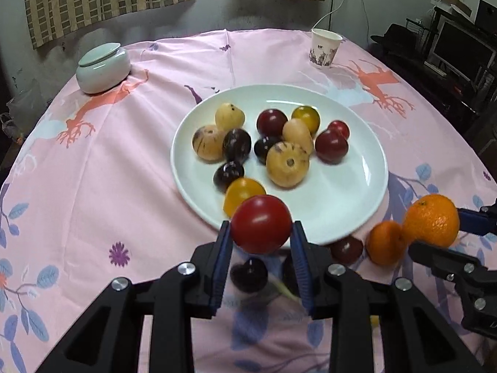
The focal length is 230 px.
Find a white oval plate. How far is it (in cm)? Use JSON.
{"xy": [333, 202], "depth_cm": 23.6}
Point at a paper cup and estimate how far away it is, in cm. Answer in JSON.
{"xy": [325, 41], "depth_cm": 41.2}
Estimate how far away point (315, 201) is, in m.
0.236
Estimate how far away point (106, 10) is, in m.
0.638
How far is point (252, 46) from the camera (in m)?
0.521
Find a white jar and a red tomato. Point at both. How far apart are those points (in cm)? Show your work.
White jar: at (104, 66), depth ≈ 35.3 cm
Red tomato: at (261, 223), depth ≈ 10.6 cm
Offset in the image plane ≈ 40.5 cm
Depth offset = 35.3 - 10.6 = 24.7 cm
Distance = √(offset in the image plane² + depth offset²) = √(40.5² + 24.7²) = 47.4 cm
